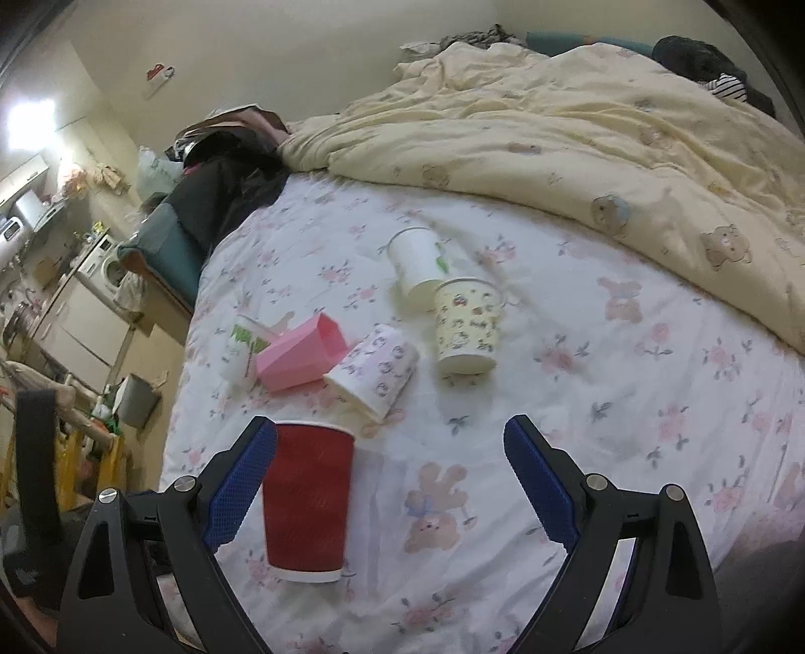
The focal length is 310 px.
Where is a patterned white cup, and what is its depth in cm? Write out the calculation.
Pixel: (378, 366)
Edge pixels: (354, 347), (398, 393)
Apparent size = sqrt((398 - 354)^2 + (393 - 347)^2) = 64 px
Real size: about 5.6 cm
Depth = focal length * real size / apparent size = 310 * 5.6 / 64 = 27.1 cm
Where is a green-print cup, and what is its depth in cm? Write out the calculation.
Pixel: (415, 250)
Edge pixels: (397, 277), (446, 258)
Apparent size = sqrt((446 - 397)^2 + (277 - 258)^2) = 53 px
Real size: about 5.8 cm
Depth = focal length * real size / apparent size = 310 * 5.8 / 53 = 33.9 cm
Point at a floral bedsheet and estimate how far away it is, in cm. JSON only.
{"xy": [638, 373], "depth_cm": 20.3}
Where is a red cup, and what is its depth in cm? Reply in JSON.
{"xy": [306, 482], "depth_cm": 21.0}
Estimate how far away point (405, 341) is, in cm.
27.5
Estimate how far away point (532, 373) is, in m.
0.26
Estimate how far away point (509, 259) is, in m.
0.33
